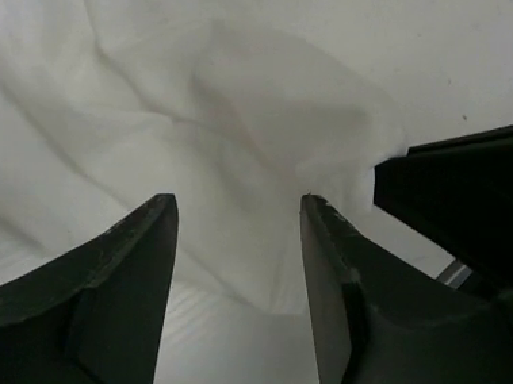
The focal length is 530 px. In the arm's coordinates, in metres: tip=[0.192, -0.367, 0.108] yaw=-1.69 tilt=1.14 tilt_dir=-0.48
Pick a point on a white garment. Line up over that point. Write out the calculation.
White garment: at (43, 22)
Going straight down, the gripper lands at: (104, 212)
Error right in the image ≈ -0.029 m
Error up in the image ≈ 0.078 m
Image right, in the arm's axes = (cos(yaw), sin(yaw)) = (cos(-1.69), sin(-1.69)) = (-0.119, -0.993)
Image up, in the arm's axes = (-sin(yaw), cos(yaw)) = (0.993, -0.119)
Move = error right · image right + error up · image up = -0.029 · (-0.119, -0.993) + 0.078 · (0.993, -0.119) = (0.081, 0.020) m
Goal = tip + move = (0.192, -0.367) + (0.081, 0.020) = (0.273, -0.347) m
Distance to move = √(0.081² + 0.020²) = 0.083 m
Already lined up (within 0.02 m)? 0.083 ≥ 0.02, so no
